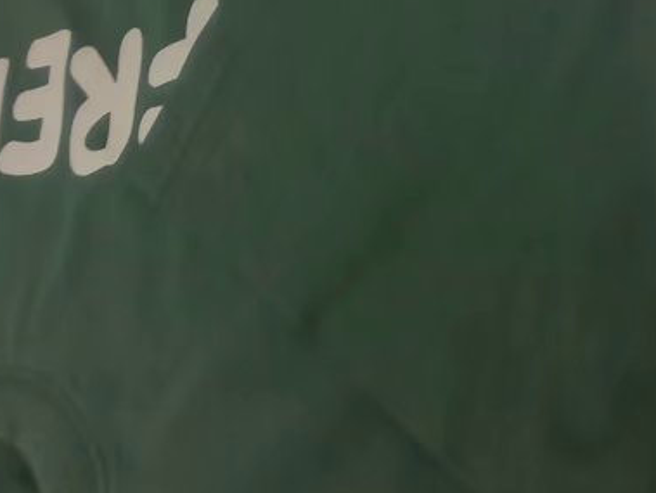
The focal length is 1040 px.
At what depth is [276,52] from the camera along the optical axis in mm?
302

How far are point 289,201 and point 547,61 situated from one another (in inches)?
3.13

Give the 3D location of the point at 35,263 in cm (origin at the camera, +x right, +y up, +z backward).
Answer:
(-9.9, -0.6, -35.6)

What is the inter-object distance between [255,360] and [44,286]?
106 millimetres

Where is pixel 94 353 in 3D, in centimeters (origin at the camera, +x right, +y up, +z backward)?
(-7.0, -3.2, -31.8)

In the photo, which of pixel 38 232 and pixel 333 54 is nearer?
pixel 333 54

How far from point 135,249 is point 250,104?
0.190 ft

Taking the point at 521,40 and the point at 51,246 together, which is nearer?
the point at 521,40

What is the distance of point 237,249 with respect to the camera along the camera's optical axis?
0.949ft

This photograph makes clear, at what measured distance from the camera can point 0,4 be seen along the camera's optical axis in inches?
16.47

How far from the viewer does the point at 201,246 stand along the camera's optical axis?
0.300m

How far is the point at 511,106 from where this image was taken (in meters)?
0.245

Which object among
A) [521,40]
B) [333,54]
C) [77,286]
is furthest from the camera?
[77,286]

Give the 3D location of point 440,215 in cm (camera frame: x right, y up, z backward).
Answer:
(2.7, 0.7, -25.1)

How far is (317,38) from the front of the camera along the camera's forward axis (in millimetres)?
292

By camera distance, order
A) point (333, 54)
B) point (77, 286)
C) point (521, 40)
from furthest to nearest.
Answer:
point (77, 286), point (333, 54), point (521, 40)

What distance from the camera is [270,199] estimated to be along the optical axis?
28.7 cm

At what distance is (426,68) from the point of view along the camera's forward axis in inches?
10.37

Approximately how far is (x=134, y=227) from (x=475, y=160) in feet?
0.400

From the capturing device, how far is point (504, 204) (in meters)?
0.240

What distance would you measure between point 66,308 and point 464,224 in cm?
14.7

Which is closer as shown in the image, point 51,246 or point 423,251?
point 423,251

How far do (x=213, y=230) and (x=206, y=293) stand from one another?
0.061 ft
